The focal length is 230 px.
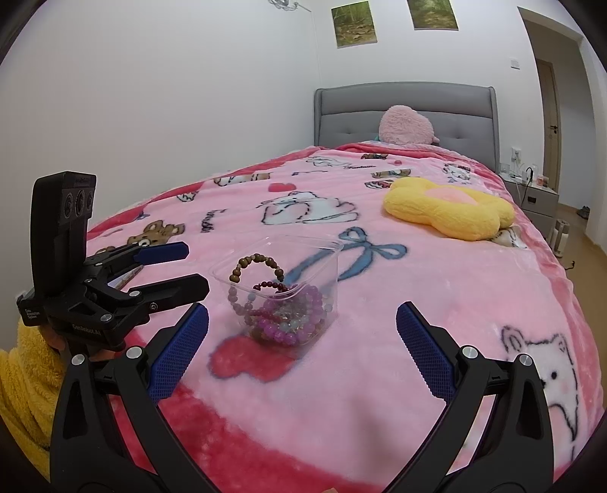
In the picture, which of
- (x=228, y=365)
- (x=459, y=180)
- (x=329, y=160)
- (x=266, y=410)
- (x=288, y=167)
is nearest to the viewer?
(x=266, y=410)

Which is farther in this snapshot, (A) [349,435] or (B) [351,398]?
(B) [351,398]

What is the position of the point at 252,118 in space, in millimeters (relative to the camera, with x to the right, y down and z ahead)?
(-324, -802, 1376)

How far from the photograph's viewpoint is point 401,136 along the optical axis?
1397 millimetres

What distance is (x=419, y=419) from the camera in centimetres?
10.6

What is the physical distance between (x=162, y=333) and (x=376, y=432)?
0.138 meters

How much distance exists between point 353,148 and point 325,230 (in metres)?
1.241

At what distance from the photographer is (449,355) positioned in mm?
64

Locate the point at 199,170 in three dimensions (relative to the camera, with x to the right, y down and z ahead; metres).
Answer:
(-0.560, -0.380, 1.158)

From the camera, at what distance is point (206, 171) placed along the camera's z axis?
1.191 meters

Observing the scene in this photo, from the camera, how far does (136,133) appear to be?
81.8 centimetres

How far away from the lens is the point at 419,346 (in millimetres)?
83

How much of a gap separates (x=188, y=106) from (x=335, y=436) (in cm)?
138.5

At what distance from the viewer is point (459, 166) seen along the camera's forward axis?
3.348ft

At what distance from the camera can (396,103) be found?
1.474 meters

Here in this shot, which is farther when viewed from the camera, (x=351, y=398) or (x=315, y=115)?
(x=315, y=115)

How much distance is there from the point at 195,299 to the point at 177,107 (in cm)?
124.2

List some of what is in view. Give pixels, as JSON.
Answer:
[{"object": "clear box", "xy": [304, 247]}]
